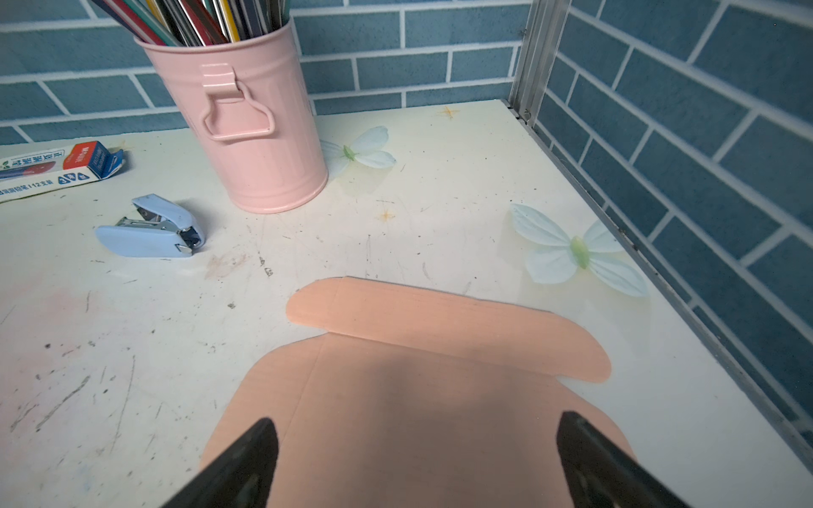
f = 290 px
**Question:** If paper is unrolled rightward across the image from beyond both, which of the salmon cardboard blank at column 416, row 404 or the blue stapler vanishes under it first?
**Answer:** the blue stapler

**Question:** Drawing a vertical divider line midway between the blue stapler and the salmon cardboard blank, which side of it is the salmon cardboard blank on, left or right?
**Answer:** right

